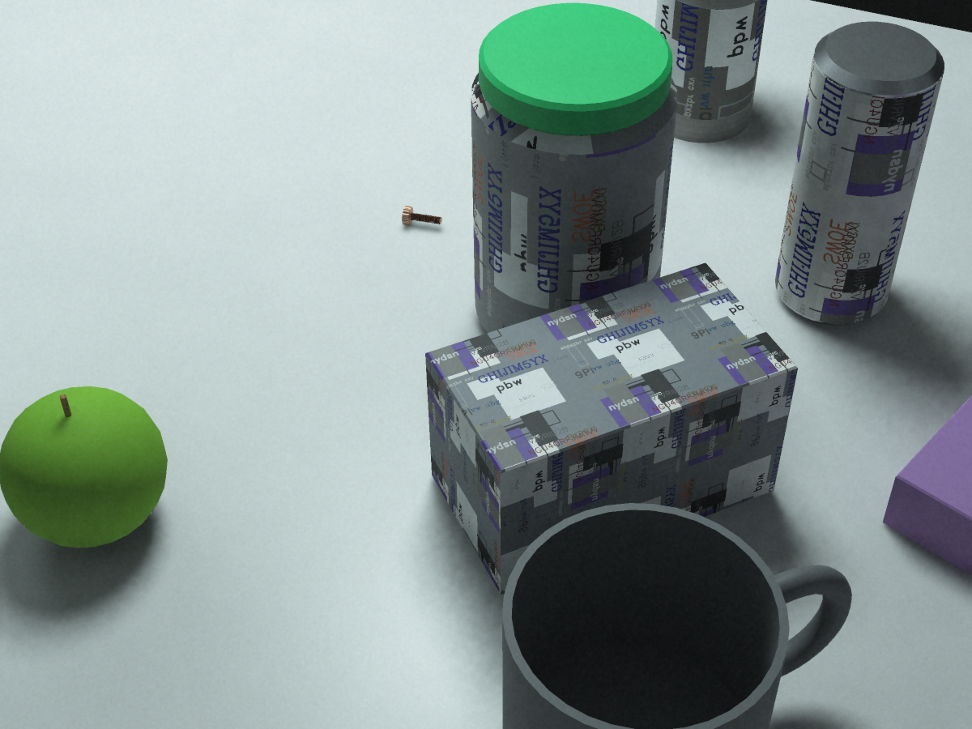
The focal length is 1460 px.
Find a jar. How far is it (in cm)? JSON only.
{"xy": [569, 159], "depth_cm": 57.4}
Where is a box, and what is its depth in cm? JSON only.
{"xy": [607, 412], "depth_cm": 53.9}
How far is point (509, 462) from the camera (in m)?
0.522
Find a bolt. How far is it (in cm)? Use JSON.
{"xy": [418, 217], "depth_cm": 72.9}
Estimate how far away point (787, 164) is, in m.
0.767
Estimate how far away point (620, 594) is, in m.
0.530
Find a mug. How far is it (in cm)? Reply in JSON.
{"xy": [654, 624], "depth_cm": 54.1}
